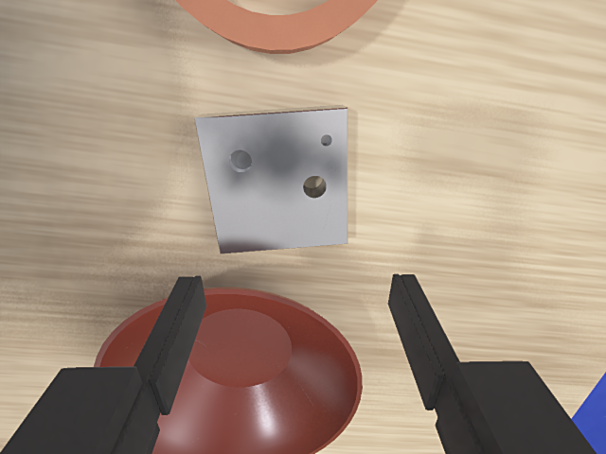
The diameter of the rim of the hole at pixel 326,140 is 0.2 inches.
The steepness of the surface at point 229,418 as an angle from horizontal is 39°.
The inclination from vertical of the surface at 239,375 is 90°.
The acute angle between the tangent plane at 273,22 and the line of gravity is 90°.
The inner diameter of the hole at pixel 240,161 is 0.4 inches.
